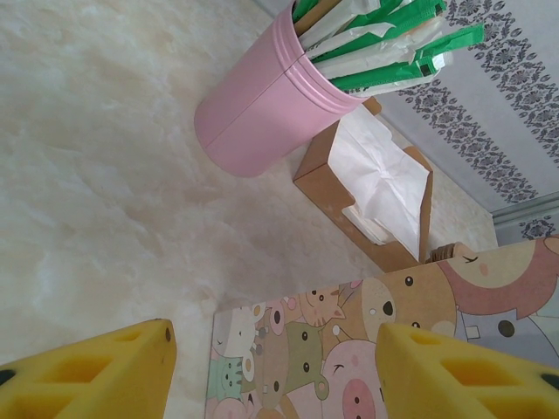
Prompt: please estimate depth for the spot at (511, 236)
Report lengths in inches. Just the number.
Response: 35.2

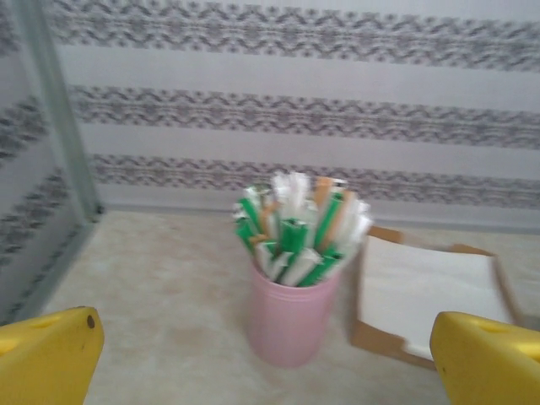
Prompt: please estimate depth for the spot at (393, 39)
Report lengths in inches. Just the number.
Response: 20.3

